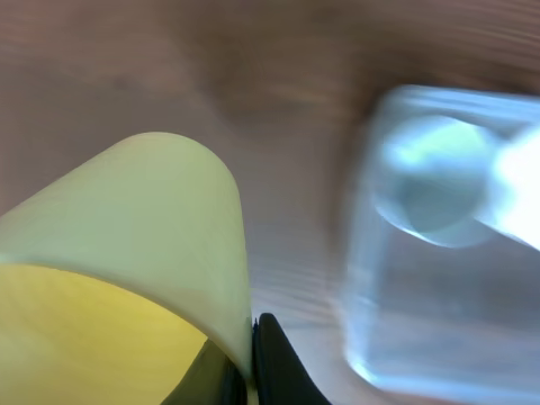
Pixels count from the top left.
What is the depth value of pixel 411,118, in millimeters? approx. 321 mm
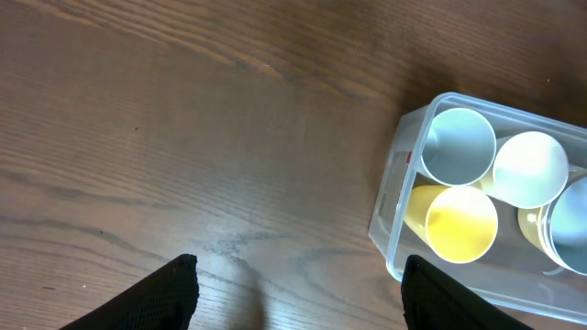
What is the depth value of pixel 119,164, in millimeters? approx. 349 mm
